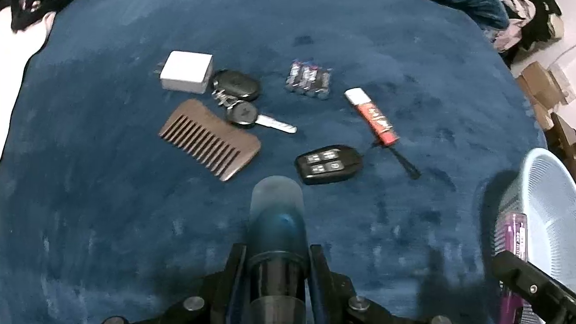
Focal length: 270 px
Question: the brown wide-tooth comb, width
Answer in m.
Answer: 0.046 m

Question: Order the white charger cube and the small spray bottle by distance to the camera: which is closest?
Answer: the small spray bottle

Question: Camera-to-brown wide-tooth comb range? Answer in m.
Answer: 0.241 m

